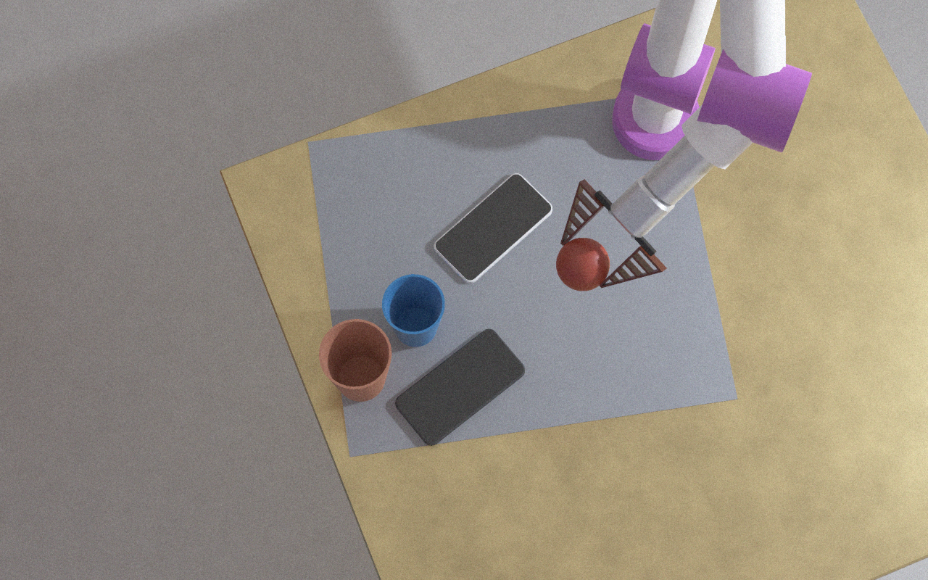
**which one is more distant the phone near (460, 387) or the ball near (583, 264)
Return JSON.**
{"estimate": "phone"}

**how far away is the point at (197, 349) from the camera in this shot
(Unit: m) Return JSON.**
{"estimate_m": 2.85}

**What's the depth to the cup near (356, 358) in m? Return JSON.**
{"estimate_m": 2.06}

